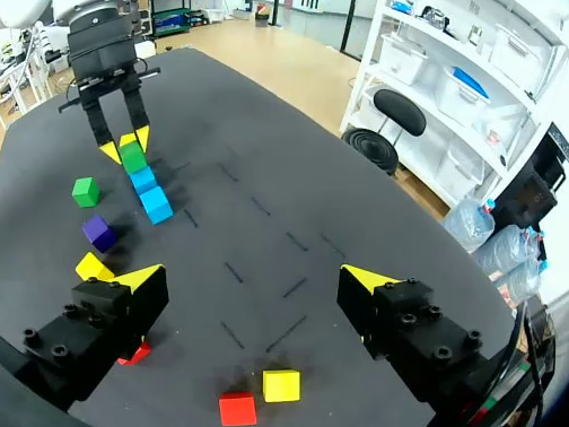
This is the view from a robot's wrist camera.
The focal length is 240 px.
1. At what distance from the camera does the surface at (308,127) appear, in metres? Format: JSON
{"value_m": 0.429}
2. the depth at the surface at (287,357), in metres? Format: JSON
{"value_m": 0.217}
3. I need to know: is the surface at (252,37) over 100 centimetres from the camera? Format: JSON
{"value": true}
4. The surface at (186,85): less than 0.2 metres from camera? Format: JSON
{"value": false}
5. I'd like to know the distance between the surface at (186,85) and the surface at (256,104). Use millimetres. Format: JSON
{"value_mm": 185}
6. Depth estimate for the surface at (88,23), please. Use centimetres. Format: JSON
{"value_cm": 11.2}
